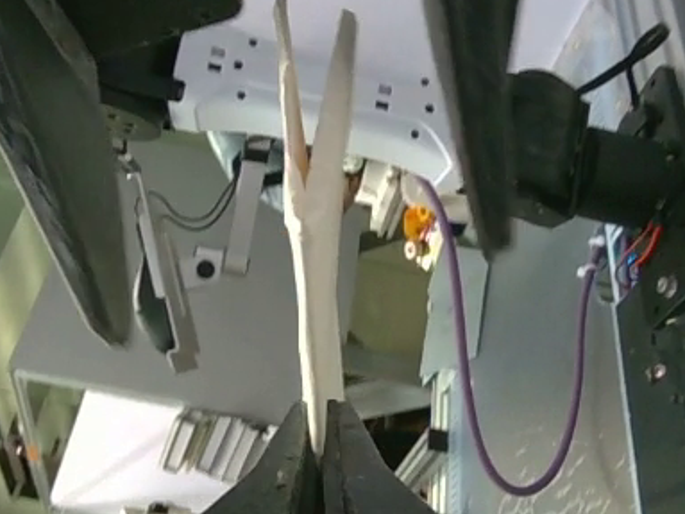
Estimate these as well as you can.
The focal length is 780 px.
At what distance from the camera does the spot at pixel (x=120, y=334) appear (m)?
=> 0.152 m.
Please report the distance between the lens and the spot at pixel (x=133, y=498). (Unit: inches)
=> 98.5 in.
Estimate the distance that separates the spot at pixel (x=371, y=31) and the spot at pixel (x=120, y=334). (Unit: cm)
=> 73.0 cm.
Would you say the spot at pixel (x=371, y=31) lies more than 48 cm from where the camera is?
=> Yes.
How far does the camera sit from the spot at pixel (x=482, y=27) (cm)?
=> 13.2 cm.
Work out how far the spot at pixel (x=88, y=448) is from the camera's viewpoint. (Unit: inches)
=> 103.7 in.
